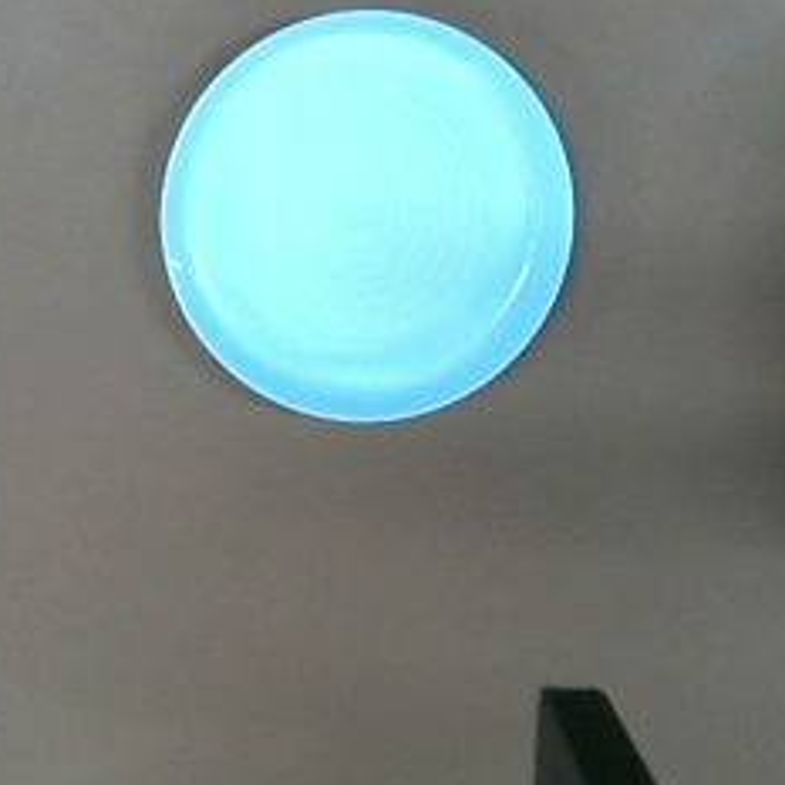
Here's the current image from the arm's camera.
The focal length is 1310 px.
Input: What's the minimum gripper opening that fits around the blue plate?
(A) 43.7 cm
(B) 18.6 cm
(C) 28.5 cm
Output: B
